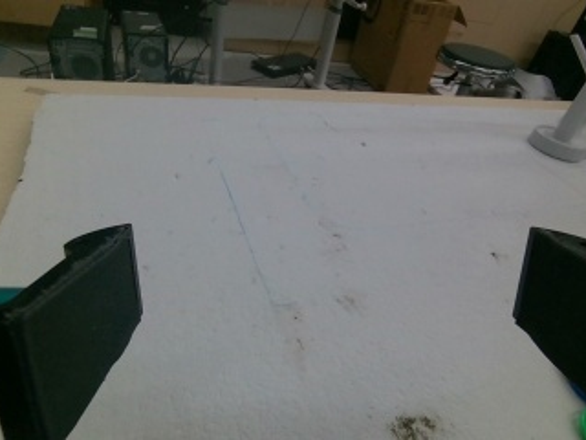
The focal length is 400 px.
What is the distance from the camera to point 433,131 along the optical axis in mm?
432

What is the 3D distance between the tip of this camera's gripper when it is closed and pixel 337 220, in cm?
16.4

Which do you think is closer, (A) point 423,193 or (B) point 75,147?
(B) point 75,147

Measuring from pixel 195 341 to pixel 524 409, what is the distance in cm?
15.8

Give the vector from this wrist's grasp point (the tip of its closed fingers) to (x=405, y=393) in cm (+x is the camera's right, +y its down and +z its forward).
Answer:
(4.3, 7.3, 7.0)

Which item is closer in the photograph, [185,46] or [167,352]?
[167,352]

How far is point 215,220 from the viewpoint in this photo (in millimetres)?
250

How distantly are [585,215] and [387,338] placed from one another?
26.0 centimetres

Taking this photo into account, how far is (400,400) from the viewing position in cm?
17.9

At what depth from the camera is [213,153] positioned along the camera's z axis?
31.2 centimetres

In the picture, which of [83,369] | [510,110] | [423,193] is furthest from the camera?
[510,110]

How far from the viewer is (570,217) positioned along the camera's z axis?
0.340 m

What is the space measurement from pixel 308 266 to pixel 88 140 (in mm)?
194

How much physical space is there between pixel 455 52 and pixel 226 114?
152.7 centimetres

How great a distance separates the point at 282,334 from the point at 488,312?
0.410 ft

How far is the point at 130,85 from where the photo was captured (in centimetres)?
42.0

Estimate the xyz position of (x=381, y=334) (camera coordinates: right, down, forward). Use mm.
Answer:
(46, 59, 206)

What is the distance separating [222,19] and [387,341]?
1789mm

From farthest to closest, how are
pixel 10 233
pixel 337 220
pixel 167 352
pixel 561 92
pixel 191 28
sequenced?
pixel 561 92, pixel 191 28, pixel 337 220, pixel 10 233, pixel 167 352

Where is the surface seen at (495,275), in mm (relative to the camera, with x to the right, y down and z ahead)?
(132, 36, 260)

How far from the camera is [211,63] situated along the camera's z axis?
177.0 centimetres

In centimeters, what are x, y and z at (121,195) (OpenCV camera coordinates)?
(-11.0, -1.6, 25.2)

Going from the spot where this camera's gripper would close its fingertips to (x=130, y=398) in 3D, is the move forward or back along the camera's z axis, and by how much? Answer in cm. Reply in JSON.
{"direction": "forward", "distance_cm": 4.4}

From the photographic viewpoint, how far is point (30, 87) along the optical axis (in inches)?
15.04

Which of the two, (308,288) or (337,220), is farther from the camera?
(337,220)

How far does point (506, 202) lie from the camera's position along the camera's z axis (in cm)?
34.0

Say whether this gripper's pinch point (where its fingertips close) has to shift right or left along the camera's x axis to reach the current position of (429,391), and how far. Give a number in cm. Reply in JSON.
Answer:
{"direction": "right", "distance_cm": 5.5}
